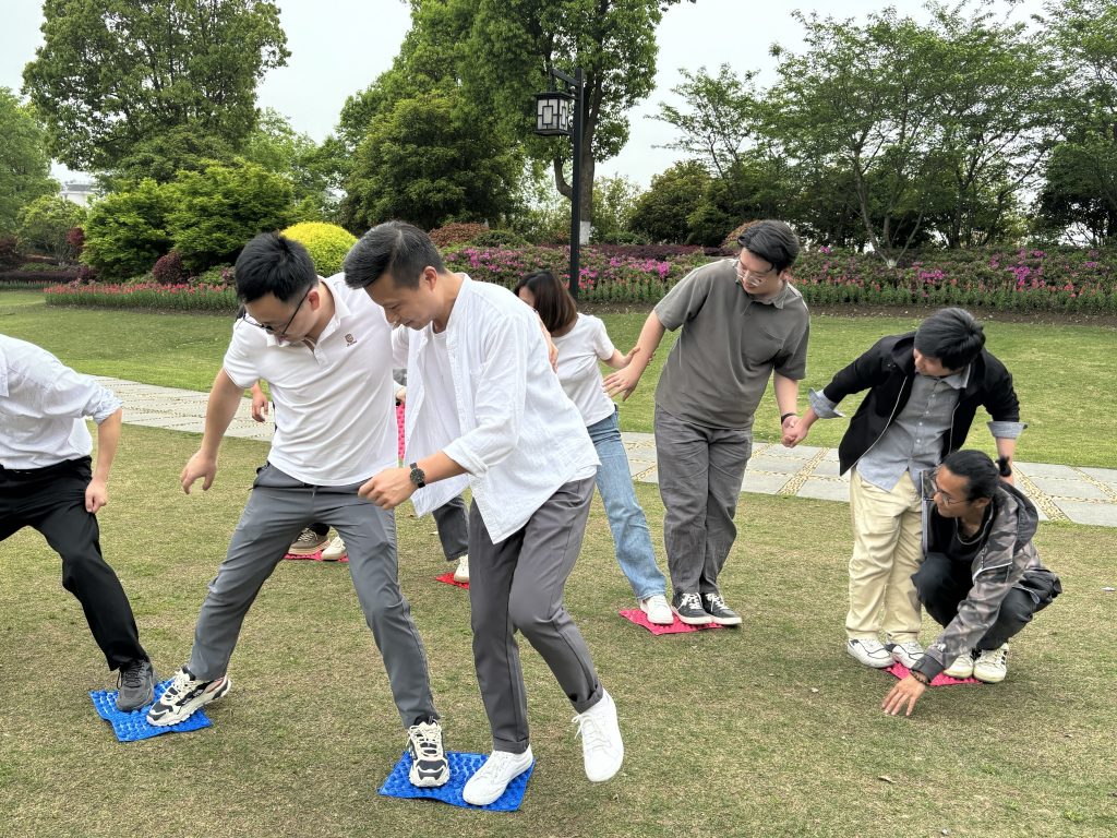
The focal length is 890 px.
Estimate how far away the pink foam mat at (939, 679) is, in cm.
367.8
